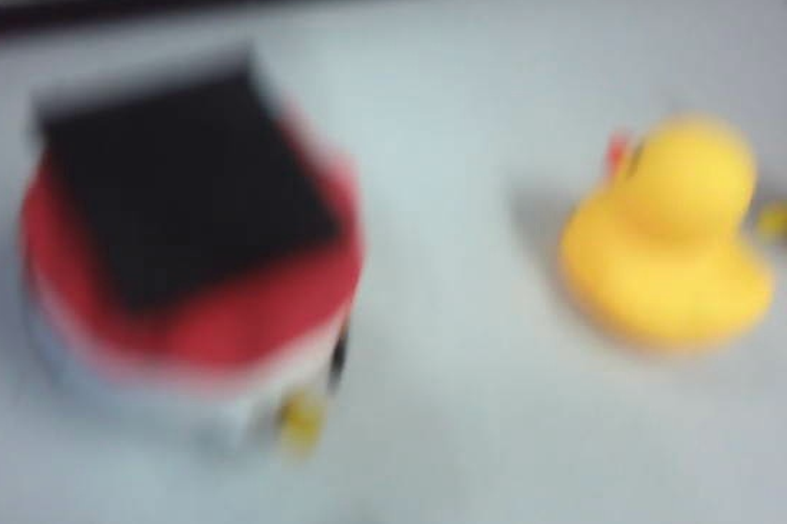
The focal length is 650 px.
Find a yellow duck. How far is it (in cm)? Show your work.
Location: (658, 263)
Edges: (646, 136), (678, 347)
Size in the image = sqrt((678 - 646)^2 + (347 - 136)^2) = 213 px
True size ≈ 5.0 cm
Distance from the camera = focal length * true size / size in the image = 650 * 5.0 / 213 = 15.3 cm
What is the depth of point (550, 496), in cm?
14.1
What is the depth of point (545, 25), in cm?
21.4
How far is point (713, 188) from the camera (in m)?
0.140
